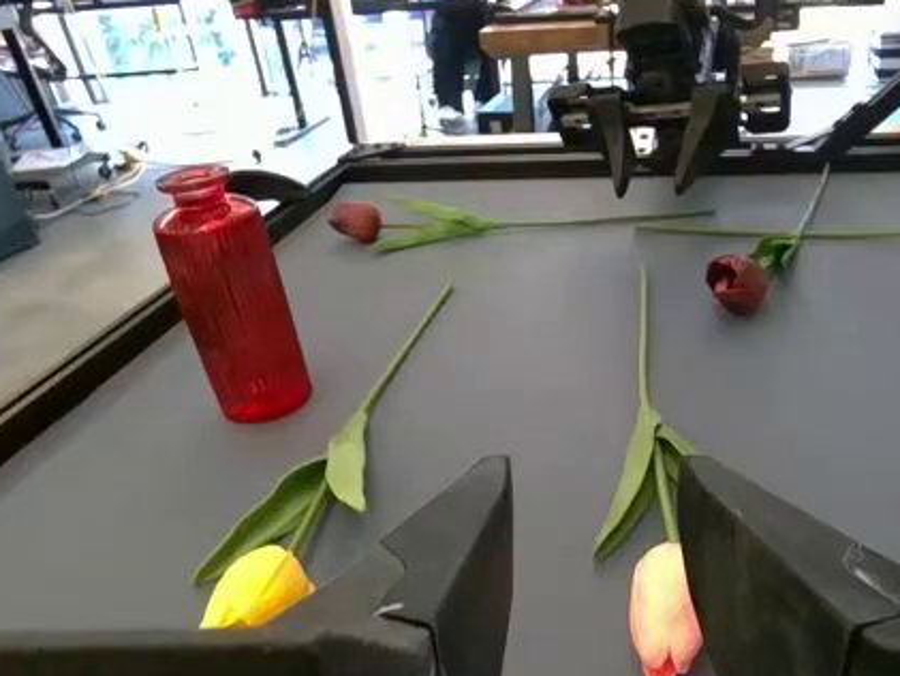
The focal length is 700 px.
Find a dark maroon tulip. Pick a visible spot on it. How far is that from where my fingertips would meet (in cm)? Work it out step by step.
Where the fingertips would meet: pixel (595, 491), depth ≈ 11.0 cm
Dark maroon tulip: pixel (734, 277), depth ≈ 42.9 cm
Forward = object depth - fingertip depth = 42.9 - 11.0 = 31.9 cm
Right of the fingertips ≈ 11.6 cm
Down from the fingertips ≈ -7.7 cm
Total distance = √(forward² + right² + down²) = √(31.9² + 11.6² + (-7.7)²) = 34.8 cm
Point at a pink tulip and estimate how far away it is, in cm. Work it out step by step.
Position in the image: (663, 623)
Edge pixels: (646, 554), (676, 674)
Size in pixels = √((676 - 646)² + (674 - 554)²) = 124 px
Actual size ≈ 4.3 cm
Distance = focal length · actual size / size in pixels = 700 · 4.3 / 124 = 24.3 cm
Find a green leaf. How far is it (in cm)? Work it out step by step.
Position in the image: (274, 516)
Edge pixels: (215, 578), (323, 465)
Size in pixels = √((323 - 215)² + (578 - 465)²) = 156 px
Actual size ≈ 6.6 cm
Distance = focal length · actual size / size in pixels = 700 · 6.6 / 156 = 29.6 cm
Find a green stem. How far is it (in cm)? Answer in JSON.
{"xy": [375, 394], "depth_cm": 39.8}
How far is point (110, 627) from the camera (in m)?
0.274
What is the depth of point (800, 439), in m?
0.338
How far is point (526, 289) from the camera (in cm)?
50.4
